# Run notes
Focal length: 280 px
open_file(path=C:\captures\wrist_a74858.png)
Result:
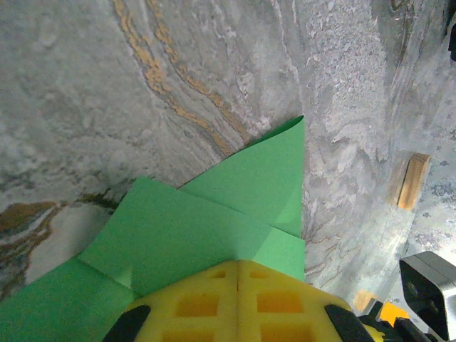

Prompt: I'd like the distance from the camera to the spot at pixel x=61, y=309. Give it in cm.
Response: 5.1 cm, roughly.

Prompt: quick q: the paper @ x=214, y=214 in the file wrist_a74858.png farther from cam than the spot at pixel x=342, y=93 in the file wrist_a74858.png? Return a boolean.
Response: false

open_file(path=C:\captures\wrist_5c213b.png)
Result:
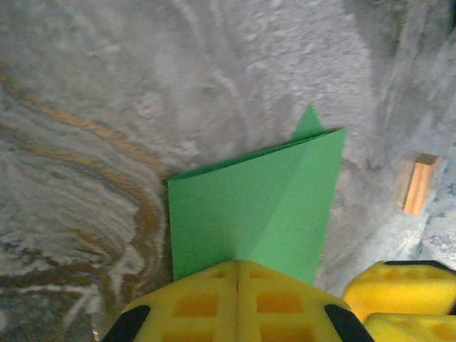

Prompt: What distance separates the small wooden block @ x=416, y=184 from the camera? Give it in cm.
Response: The depth is 28.6 cm.

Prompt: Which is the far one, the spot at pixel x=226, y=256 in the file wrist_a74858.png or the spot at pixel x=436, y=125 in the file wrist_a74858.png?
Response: I'd go with the spot at pixel x=436, y=125 in the file wrist_a74858.png.

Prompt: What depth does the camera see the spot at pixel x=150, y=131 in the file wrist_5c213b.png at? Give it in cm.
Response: I'd say 6.2 cm.

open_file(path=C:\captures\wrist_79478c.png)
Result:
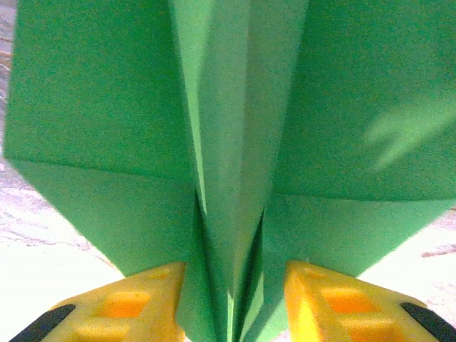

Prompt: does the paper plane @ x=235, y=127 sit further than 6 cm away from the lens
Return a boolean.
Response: true

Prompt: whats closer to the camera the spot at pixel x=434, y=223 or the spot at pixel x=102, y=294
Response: Pretty sure it's the spot at pixel x=102, y=294.

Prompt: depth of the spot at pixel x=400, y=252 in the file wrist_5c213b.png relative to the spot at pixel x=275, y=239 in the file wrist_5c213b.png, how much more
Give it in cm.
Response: My estimate is 27.3 cm.

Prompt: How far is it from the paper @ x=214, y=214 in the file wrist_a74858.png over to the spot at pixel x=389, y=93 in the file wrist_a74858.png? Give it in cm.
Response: approx 15.7 cm

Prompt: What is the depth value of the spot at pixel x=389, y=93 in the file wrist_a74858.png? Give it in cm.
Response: The spot at pixel x=389, y=93 in the file wrist_a74858.png sits about 17.5 cm away.

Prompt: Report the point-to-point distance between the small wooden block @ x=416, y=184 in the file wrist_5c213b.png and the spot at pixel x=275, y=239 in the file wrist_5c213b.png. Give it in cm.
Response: Best guess: 24.5 cm.

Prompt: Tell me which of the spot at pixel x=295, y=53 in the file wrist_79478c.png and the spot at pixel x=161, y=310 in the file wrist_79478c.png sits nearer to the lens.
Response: The spot at pixel x=161, y=310 in the file wrist_79478c.png sits closer.

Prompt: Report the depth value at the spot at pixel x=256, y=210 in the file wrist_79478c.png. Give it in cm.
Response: Its depth is about 8.8 cm.

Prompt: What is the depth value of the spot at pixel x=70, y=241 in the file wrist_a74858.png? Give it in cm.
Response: That's 5.0 cm.

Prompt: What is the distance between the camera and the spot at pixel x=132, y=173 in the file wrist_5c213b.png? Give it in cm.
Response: I'd say 6.2 cm.

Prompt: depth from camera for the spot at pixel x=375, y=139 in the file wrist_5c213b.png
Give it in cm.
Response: 17.2 cm, roughly.

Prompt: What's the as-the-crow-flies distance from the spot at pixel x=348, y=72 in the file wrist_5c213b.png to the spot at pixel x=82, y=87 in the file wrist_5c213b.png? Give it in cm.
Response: Estimated: 11.0 cm.

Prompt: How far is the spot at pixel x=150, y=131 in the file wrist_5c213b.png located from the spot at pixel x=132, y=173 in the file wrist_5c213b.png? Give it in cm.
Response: Around 1.0 cm.

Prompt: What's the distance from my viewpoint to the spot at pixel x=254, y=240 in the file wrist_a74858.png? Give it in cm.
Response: Estimated at 9.2 cm.

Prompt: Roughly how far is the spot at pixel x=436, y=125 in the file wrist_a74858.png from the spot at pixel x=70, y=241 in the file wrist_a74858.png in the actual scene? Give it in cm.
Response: Just about 47.7 cm.

